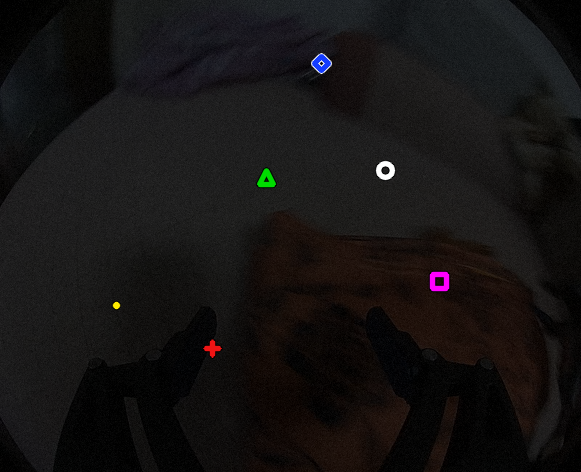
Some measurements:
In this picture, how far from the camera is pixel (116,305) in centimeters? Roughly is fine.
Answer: 12 cm
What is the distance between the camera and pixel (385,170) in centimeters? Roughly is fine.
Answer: 27 cm
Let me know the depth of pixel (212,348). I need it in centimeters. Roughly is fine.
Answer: 12 cm
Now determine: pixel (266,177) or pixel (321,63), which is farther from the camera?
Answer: pixel (321,63)
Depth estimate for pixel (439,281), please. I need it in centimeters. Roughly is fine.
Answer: 16 cm
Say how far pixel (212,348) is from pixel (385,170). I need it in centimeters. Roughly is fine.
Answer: 29 cm
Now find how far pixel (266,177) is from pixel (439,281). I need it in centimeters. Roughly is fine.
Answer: 19 cm
